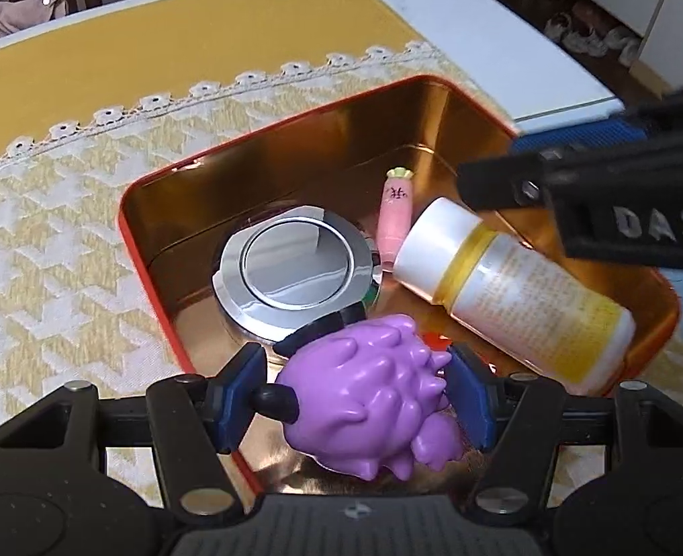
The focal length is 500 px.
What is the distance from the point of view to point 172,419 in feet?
0.284

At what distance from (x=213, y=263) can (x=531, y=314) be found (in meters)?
0.140

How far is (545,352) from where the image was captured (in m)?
0.193

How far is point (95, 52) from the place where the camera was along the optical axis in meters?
0.357

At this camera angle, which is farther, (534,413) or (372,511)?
(534,413)

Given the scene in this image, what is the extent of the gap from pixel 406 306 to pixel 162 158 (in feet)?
0.583

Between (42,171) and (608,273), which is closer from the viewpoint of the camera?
(608,273)

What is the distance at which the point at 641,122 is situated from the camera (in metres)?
0.150

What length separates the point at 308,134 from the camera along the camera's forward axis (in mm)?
241

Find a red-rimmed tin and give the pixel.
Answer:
(146, 269)

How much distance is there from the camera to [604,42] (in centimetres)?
175.2

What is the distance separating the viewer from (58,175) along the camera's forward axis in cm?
28.3

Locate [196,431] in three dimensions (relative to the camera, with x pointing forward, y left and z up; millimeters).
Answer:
(82, 25, -27)

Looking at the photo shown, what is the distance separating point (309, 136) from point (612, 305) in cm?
16.3

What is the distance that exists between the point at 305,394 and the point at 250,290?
83 millimetres

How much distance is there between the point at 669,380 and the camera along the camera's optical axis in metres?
0.230

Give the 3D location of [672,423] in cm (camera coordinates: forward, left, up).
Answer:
(7.6, -6.1, -2.9)

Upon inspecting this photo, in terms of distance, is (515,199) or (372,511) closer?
(372,511)
